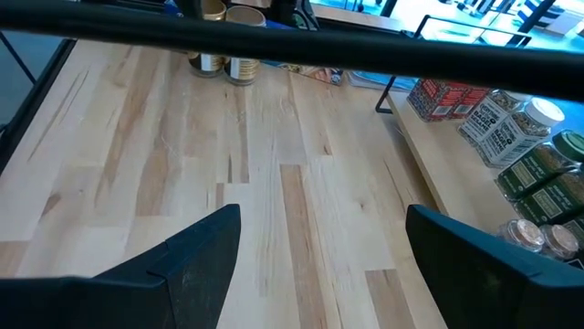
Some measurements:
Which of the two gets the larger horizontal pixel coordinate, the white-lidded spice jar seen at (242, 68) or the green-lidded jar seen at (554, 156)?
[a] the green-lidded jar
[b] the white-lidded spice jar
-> [a]
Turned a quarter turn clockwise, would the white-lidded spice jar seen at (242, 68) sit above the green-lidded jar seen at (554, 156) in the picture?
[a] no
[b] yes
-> [b]
